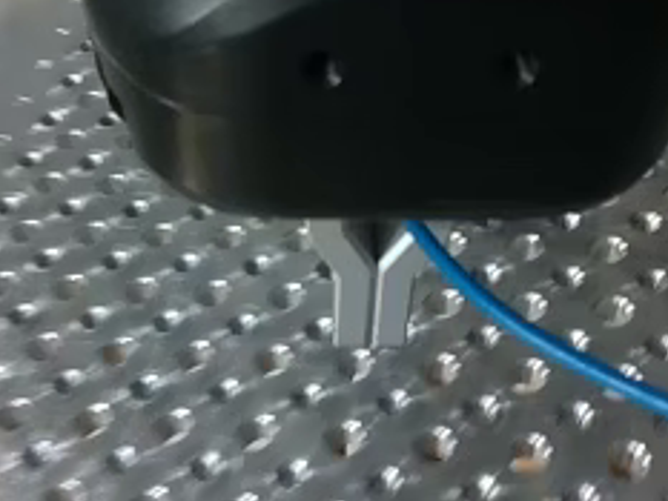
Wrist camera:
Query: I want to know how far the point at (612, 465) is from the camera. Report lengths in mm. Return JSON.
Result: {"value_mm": 185}
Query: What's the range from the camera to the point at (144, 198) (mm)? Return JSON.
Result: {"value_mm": 255}
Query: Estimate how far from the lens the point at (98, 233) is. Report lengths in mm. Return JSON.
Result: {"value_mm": 249}
